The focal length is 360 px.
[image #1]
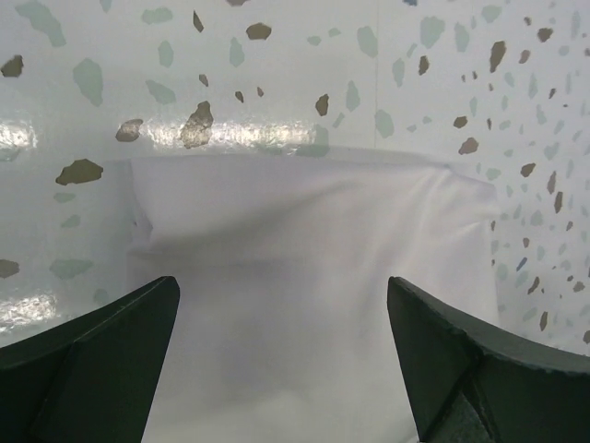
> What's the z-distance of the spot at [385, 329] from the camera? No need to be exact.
About 259 millimeters.
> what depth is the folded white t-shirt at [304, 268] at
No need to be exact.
About 222 millimeters.
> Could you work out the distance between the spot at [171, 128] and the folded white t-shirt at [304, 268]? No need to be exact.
About 109 millimeters.
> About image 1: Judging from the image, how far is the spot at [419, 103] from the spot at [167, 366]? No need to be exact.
About 226 millimeters.
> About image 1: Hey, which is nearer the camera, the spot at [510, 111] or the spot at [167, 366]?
The spot at [167, 366].
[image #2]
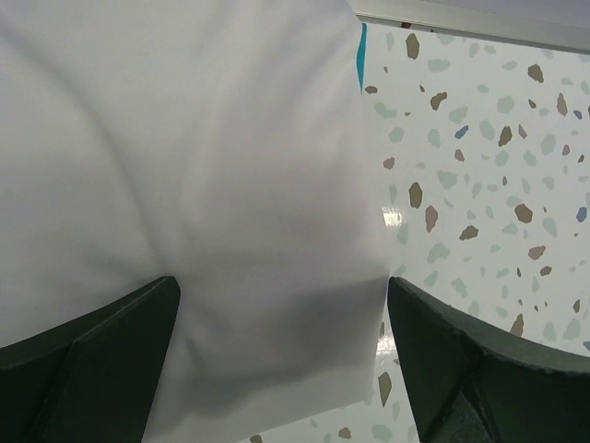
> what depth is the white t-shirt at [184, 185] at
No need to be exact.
About 144 millimeters.
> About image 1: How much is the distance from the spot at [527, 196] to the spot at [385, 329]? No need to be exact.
About 176 millimeters.
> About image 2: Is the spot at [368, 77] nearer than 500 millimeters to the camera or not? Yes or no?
Yes.
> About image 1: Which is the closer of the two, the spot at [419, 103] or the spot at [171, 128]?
The spot at [171, 128].
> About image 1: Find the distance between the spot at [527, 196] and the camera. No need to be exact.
About 310 millimeters.
